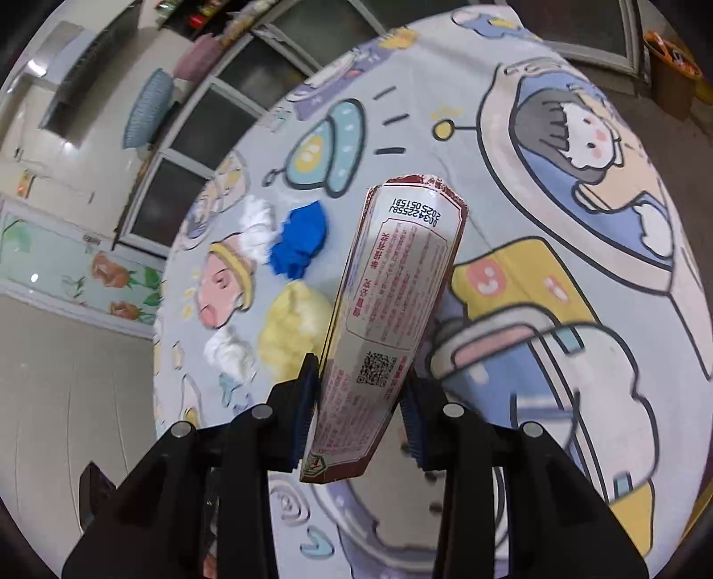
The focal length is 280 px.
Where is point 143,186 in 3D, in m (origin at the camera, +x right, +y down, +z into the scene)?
(-1.085, -0.524, 1.001)

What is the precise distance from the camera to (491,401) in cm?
13.7

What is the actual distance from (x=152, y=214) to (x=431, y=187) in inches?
61.12

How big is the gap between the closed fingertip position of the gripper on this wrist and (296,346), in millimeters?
81

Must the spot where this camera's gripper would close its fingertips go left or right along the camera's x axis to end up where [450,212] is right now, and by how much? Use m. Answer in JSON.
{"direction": "right", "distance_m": 0.030}

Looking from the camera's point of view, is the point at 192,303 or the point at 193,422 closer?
the point at 193,422

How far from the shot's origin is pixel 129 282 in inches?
61.65

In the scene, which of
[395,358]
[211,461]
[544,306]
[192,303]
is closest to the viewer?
[211,461]

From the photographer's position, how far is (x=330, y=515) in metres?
0.170

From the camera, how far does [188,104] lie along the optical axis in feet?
3.185

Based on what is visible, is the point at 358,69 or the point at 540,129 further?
the point at 358,69

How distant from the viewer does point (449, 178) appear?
18.9cm

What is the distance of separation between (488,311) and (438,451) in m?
0.112

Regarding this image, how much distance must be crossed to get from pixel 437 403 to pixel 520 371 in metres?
0.088

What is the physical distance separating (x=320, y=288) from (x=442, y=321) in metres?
0.114

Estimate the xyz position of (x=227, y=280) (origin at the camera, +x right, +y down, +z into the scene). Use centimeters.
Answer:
(-17.8, -1.2, 34.7)

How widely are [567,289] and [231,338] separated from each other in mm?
319

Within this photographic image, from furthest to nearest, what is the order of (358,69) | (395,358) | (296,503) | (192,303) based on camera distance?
(192,303), (358,69), (296,503), (395,358)

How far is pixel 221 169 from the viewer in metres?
0.509

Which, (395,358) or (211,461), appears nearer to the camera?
(211,461)

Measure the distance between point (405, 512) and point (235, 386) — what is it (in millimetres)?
229

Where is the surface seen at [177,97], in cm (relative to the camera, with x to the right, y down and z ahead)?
(-110.8, -118.1, 109.3)

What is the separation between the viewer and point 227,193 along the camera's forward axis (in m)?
0.440

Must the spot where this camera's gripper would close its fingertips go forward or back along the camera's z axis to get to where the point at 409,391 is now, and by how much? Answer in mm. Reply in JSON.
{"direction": "back", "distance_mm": 43}

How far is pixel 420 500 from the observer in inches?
5.50

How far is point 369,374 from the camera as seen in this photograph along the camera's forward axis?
3.40 inches

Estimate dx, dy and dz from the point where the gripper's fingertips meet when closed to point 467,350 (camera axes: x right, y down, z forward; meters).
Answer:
(0.066, 0.000, 0.026)
